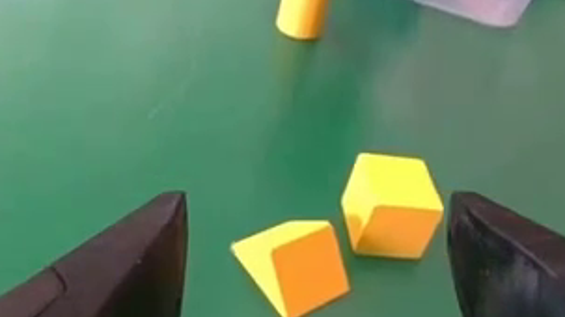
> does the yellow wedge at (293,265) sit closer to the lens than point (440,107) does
yes
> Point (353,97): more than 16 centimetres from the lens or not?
yes
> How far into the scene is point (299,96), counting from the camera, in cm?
around 33.7 centimetres
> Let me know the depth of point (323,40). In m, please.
around 0.392 metres
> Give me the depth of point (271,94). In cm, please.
around 33.4 centimetres
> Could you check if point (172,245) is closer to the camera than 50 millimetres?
no
